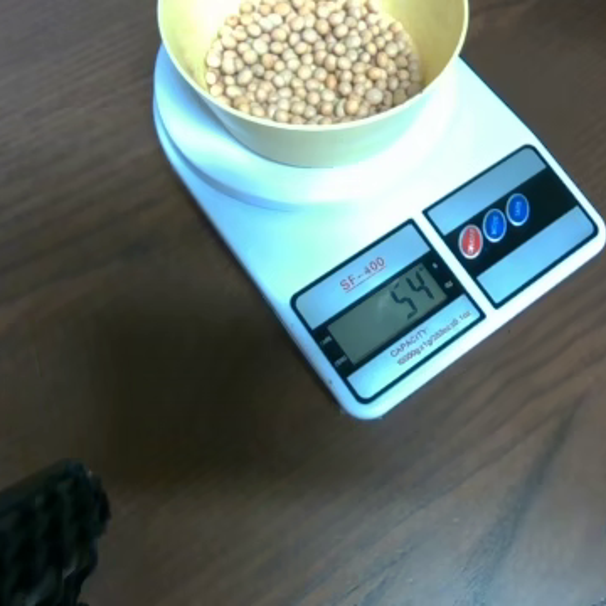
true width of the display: 2.0 cm.
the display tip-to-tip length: 5.1 cm.
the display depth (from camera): 23.8 cm.
